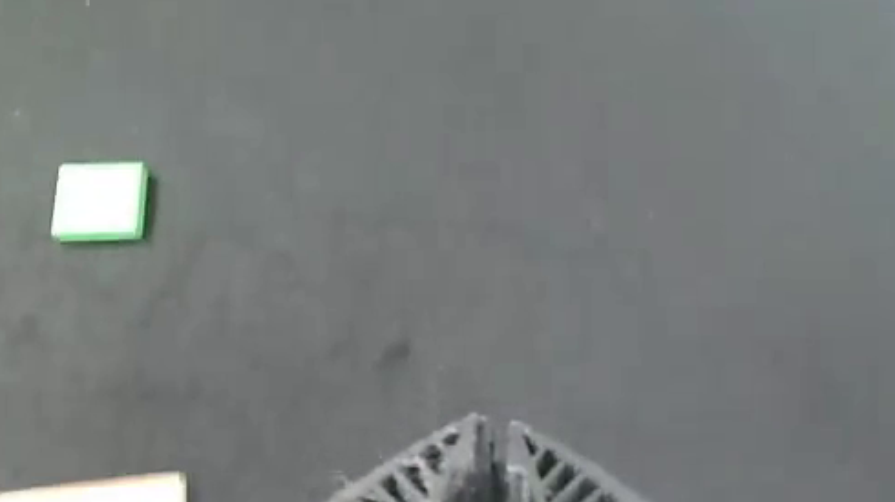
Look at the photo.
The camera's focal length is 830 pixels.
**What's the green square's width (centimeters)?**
4.0 cm

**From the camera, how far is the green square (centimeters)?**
36.5 cm

